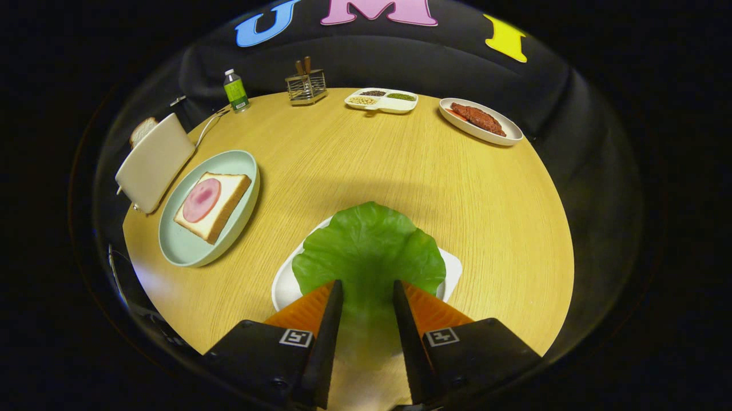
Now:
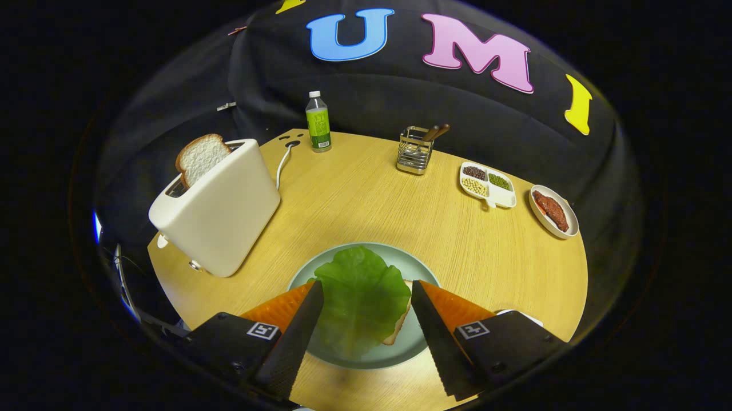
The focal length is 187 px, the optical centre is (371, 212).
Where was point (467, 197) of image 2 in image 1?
[352, 110]
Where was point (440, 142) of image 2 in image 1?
[350, 82]
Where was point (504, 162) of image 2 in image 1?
[426, 90]
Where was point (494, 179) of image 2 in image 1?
[394, 95]
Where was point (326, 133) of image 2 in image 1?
[241, 96]
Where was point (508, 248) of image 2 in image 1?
[389, 147]
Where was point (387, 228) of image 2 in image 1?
[259, 149]
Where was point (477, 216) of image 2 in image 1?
[356, 125]
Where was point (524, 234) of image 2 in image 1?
[423, 136]
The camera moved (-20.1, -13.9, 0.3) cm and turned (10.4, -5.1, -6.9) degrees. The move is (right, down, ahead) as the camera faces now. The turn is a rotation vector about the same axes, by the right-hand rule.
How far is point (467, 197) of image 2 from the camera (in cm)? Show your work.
In image 1: (352, 110)
Lens distortion: too large to triangulate
Estimated depth ≈ 39.2 cm
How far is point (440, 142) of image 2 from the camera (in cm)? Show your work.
In image 1: (350, 82)
Lens distortion: too large to triangulate
Estimated depth ≈ 55.8 cm
